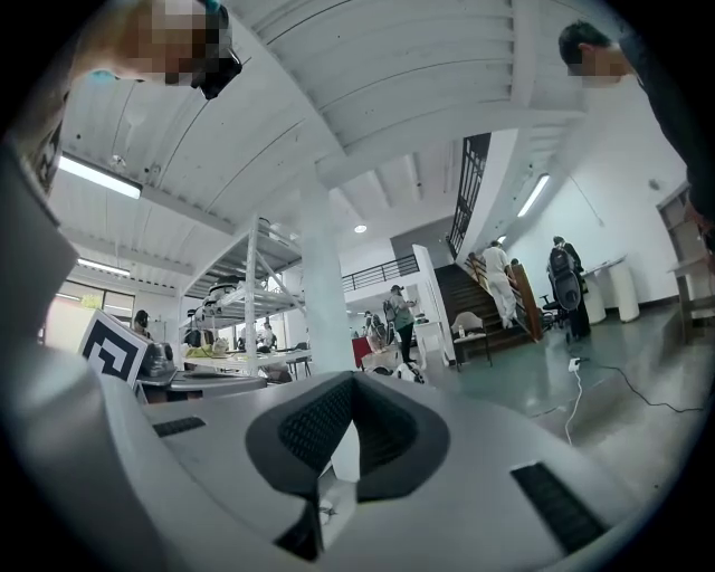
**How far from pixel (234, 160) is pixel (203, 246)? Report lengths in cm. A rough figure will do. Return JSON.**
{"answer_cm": 164}

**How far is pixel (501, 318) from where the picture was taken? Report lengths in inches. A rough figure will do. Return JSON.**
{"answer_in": 86}

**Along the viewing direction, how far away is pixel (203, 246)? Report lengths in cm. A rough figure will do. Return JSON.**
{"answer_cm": 206}

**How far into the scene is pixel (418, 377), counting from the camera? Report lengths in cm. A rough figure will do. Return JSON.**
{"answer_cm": 127}

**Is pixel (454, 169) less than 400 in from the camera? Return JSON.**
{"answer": true}

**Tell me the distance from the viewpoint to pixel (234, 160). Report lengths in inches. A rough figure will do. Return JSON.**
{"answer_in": 45}

